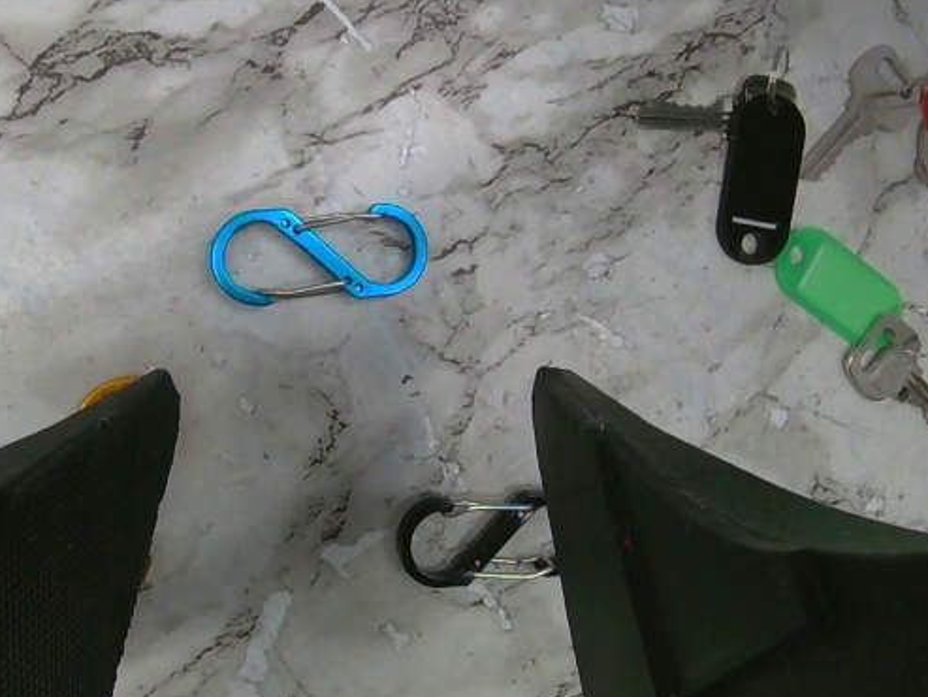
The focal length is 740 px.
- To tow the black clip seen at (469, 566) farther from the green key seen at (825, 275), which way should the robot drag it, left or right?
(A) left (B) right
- A
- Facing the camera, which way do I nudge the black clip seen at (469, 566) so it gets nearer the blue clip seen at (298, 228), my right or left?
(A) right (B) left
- A
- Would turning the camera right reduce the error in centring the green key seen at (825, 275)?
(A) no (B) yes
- B
